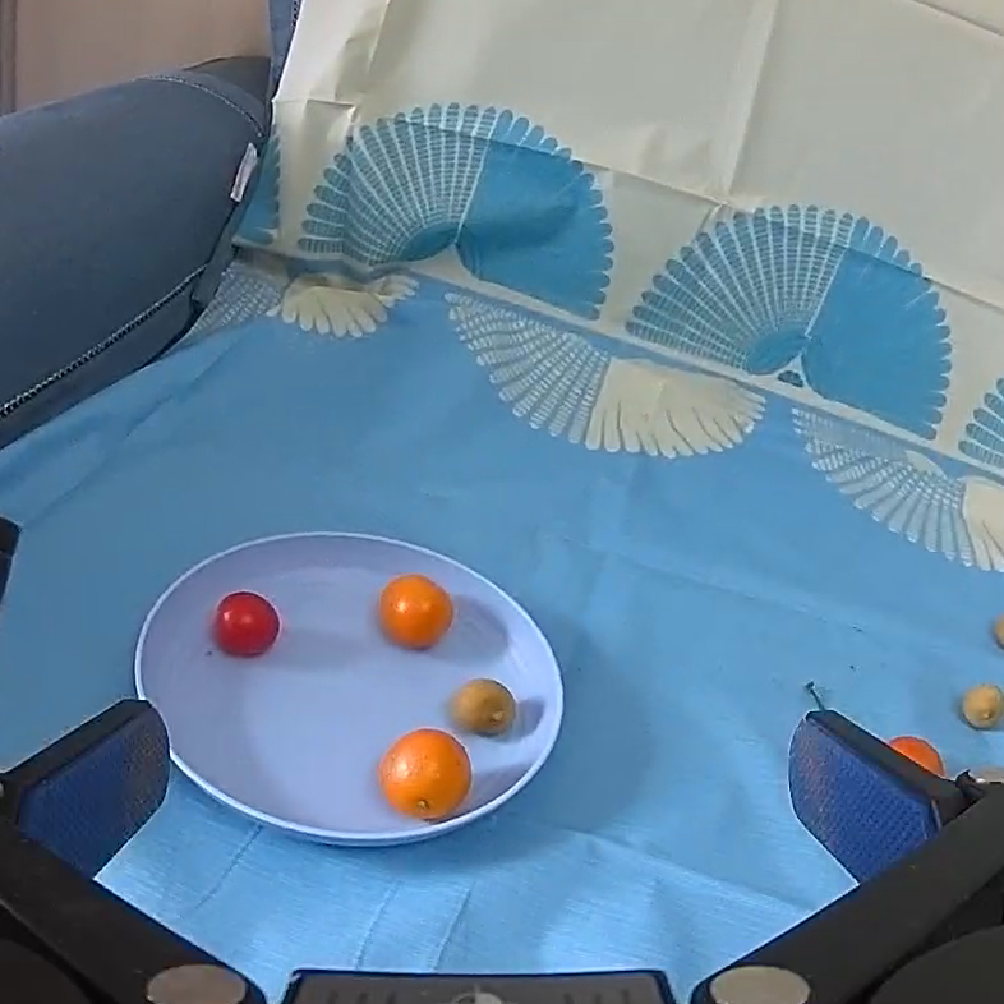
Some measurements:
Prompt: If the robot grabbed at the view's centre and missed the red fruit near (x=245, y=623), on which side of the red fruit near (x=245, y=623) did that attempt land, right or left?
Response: right

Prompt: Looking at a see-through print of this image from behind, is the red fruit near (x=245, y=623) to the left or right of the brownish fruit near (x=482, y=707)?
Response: right

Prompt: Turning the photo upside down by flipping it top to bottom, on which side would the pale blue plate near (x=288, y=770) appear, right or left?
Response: left

